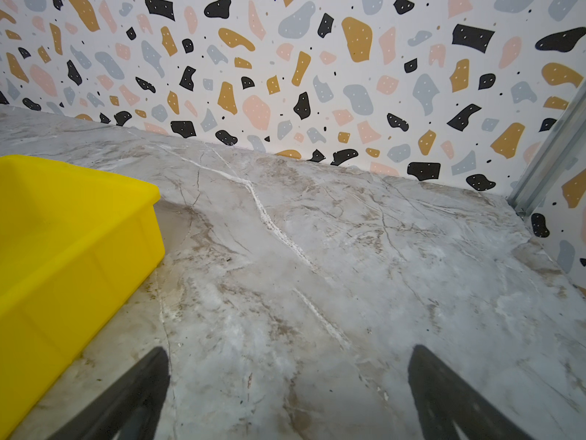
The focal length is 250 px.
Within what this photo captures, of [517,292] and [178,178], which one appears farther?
[178,178]

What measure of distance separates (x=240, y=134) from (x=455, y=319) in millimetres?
456

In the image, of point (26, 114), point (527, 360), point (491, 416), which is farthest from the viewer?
point (26, 114)

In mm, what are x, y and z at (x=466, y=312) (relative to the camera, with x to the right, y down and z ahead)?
(163, 82, 237)

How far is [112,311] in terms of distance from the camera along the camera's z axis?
0.201 m

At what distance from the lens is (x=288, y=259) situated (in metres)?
0.270

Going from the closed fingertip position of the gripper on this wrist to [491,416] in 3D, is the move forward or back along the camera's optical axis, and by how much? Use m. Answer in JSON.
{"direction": "back", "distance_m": 0.033}

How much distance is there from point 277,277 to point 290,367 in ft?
0.265

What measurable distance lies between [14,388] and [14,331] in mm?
37

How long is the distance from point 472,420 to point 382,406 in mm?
134

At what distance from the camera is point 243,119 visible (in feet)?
1.612

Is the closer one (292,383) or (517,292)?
(292,383)

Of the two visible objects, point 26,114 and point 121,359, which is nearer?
point 121,359

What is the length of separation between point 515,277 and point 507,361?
11.2cm

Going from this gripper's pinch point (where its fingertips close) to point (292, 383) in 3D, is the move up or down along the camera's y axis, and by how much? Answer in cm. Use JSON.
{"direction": "down", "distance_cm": 6.1}

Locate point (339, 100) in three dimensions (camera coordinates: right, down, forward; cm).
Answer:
(8.1, -19.8, 43.4)

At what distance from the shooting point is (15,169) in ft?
0.783

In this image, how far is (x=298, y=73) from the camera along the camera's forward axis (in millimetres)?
427

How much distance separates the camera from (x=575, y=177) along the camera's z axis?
369mm

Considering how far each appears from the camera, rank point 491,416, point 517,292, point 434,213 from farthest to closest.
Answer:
point 434,213
point 517,292
point 491,416

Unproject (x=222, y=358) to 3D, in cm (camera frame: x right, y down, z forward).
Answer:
(-5.4, 9.8, 18.8)

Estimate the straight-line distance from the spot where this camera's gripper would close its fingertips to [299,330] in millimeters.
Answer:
121

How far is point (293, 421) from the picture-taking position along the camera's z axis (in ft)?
0.535

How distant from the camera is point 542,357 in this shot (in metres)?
0.211

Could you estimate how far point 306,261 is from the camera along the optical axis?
0.881 ft

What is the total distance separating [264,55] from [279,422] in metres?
0.471

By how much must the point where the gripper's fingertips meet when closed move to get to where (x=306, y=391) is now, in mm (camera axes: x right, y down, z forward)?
(11, 64, 81)
